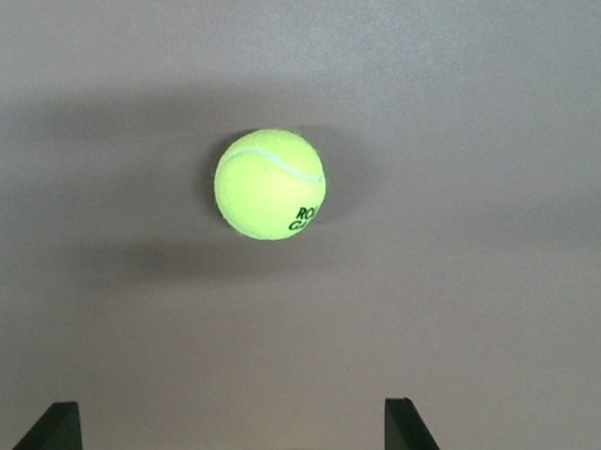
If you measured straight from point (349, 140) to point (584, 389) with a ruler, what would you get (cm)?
27.2 cm
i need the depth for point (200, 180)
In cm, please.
34.9 cm
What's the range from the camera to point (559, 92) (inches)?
13.8 in
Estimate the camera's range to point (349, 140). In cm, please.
34.9 cm
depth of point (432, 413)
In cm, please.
41.1 cm
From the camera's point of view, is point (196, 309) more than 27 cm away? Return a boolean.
True
